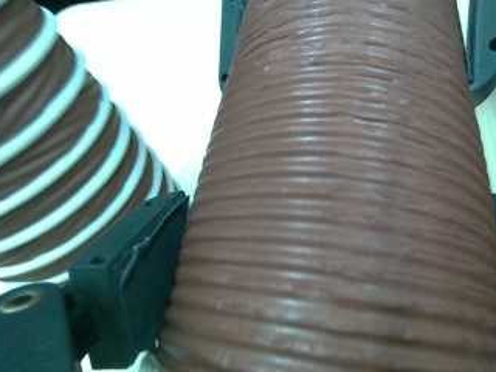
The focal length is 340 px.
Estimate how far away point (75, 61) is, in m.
0.124
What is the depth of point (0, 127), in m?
0.098
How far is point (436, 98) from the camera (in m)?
0.068
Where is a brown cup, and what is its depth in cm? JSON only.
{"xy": [346, 192], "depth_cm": 5.6}
